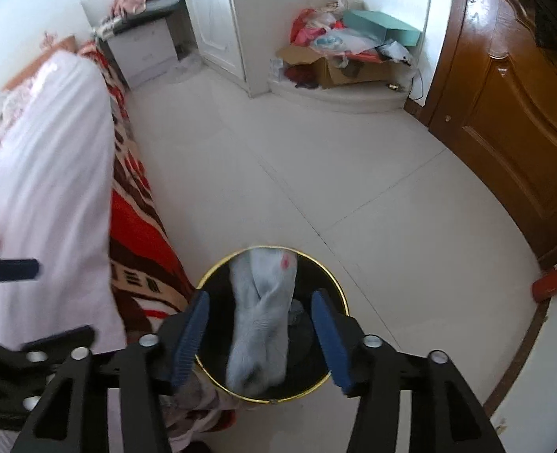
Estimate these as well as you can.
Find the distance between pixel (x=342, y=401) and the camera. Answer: 0.458 m.
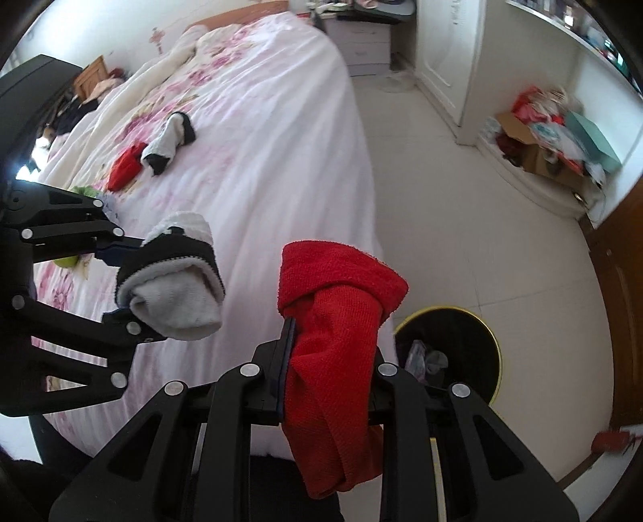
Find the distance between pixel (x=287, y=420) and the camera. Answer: 0.066 m.
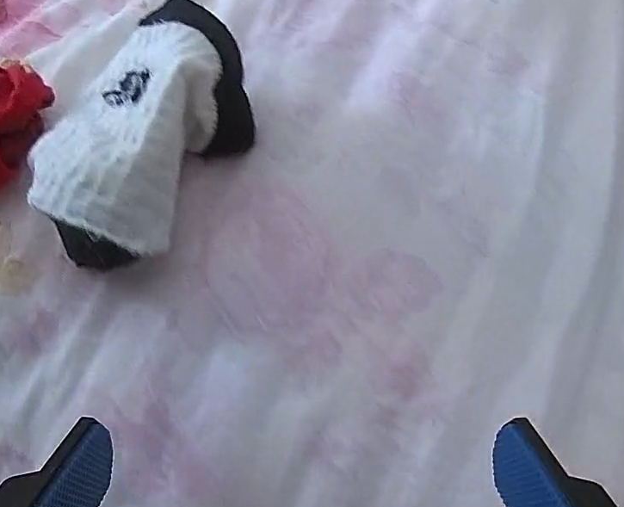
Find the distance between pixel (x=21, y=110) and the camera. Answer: 0.189 m.
